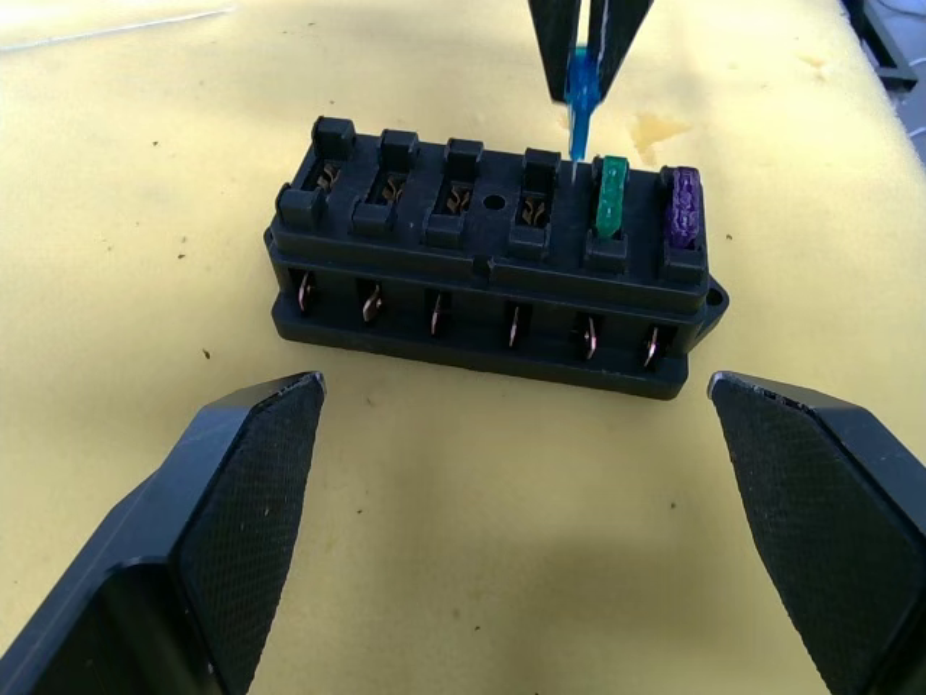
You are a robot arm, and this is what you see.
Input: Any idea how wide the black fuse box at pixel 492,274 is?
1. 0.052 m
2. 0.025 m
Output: 1
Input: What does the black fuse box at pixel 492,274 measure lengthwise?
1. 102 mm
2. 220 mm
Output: 1
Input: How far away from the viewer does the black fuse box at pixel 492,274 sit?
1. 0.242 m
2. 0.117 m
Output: 2
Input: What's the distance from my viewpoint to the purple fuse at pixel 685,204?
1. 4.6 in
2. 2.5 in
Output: 1
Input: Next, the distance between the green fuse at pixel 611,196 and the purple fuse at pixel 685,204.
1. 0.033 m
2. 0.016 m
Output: 2
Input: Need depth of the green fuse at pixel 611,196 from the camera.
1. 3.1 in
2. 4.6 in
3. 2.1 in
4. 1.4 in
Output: 2
